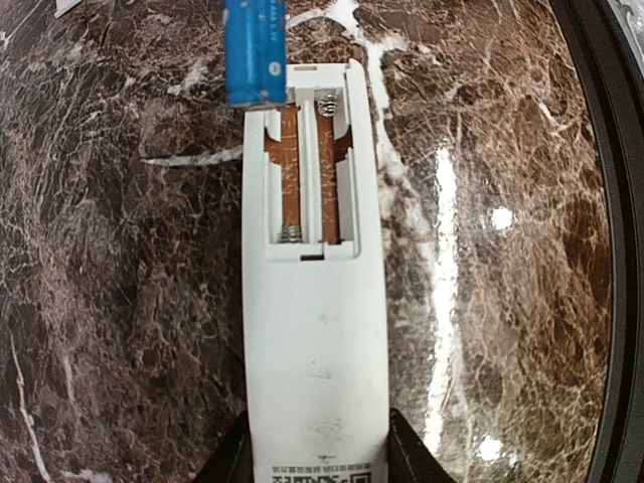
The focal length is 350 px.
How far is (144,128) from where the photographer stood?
116 millimetres

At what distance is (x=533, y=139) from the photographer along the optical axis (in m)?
0.110

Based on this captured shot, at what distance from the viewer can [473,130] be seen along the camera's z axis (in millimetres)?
111

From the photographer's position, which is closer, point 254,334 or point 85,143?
point 254,334

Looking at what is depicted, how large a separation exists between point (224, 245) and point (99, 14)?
15.2cm

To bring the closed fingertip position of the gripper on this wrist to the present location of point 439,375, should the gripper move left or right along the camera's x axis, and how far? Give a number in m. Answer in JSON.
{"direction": "right", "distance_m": 0.037}

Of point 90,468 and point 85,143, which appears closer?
point 90,468

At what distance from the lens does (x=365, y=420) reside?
0.248 feet

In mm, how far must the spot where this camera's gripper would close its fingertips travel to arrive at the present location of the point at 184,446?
48

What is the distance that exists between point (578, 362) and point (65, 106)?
236 millimetres

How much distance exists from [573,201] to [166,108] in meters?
0.159

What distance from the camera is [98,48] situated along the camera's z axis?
0.126 metres

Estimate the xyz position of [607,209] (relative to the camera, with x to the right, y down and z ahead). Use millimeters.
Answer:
(119, -13, 104)

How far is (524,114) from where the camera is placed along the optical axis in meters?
0.111

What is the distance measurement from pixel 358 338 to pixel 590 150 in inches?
4.90

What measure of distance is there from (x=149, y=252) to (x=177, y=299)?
19mm

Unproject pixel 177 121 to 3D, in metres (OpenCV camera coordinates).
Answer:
(-0.050, -0.045, 0.116)

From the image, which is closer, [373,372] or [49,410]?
[373,372]

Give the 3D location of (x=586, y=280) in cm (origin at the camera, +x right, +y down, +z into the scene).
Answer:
(10.1, 1.4, 10.0)

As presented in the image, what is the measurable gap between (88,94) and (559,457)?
0.801 ft

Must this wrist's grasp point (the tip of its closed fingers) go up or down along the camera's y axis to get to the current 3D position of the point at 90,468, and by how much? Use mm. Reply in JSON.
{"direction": "down", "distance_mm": 33}

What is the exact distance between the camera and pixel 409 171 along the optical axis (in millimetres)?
109

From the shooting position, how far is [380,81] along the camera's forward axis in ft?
0.378

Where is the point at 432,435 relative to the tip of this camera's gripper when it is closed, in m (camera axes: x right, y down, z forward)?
(0.035, 0.007, 0.002)

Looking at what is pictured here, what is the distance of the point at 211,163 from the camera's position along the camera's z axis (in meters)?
0.112
